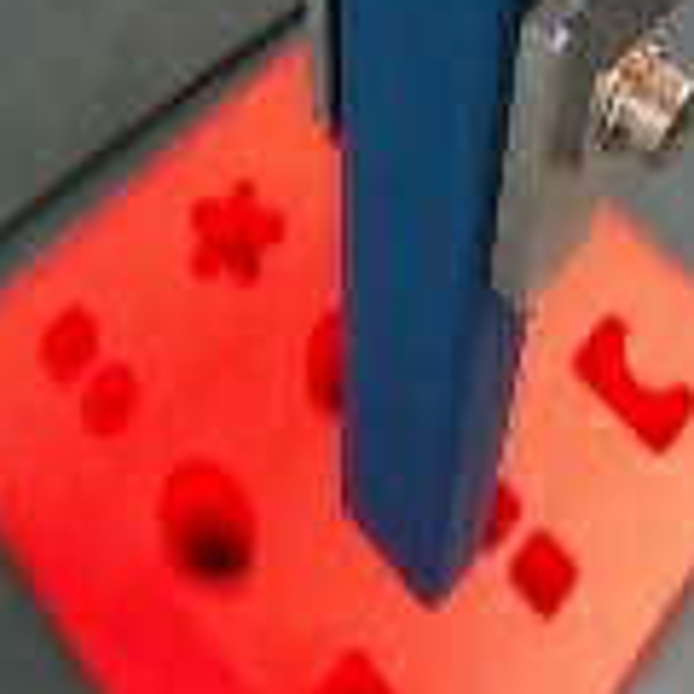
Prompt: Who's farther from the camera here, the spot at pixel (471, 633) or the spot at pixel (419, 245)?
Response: the spot at pixel (471, 633)

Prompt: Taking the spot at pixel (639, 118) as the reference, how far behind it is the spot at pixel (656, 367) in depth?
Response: roughly 21.4 centimeters

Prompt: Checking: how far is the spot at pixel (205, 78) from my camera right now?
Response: roughly 46.1 centimeters

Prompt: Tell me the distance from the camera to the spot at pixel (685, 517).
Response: roughly 30.2 centimeters

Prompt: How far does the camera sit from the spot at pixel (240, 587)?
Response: roughly 29.4 centimeters

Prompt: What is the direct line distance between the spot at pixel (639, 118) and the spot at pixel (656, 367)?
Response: roughly 22.9 centimeters

